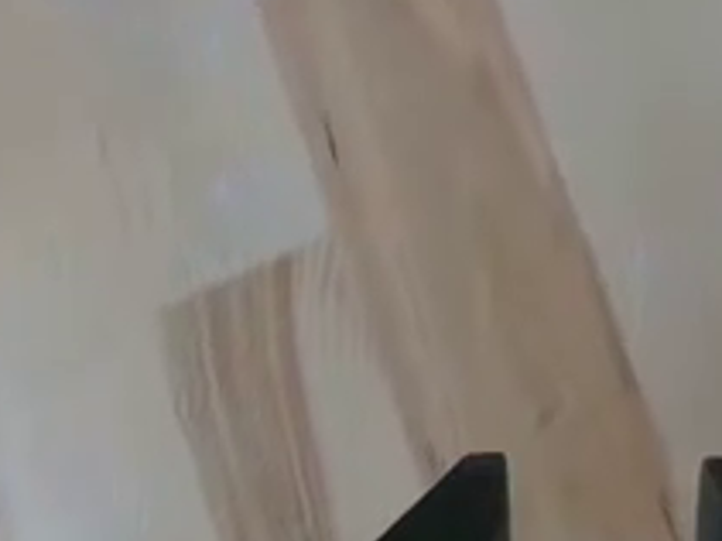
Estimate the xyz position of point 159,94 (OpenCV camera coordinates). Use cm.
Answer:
(-3.8, -3.4, 22.4)

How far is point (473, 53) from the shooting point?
198mm

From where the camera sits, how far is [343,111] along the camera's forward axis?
8.18 inches

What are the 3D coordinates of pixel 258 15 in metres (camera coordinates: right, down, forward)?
(-0.019, -0.048, 0.216)

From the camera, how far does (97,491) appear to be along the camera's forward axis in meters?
0.23

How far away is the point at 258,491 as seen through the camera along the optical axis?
8.37 inches

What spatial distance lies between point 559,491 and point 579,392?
0.02 m

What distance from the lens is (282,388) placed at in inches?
8.31

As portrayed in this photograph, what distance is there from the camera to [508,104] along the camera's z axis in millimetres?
195

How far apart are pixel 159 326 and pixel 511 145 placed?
79 millimetres

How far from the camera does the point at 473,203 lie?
0.20 metres

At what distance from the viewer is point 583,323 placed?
187 millimetres

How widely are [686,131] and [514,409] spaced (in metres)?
0.06

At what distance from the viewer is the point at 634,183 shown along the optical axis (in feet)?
0.61

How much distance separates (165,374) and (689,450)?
0.334 ft

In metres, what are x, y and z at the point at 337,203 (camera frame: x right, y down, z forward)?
(-0.004, -0.012, 0.208)

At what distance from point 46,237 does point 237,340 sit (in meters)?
0.05

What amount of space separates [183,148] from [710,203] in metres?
0.10
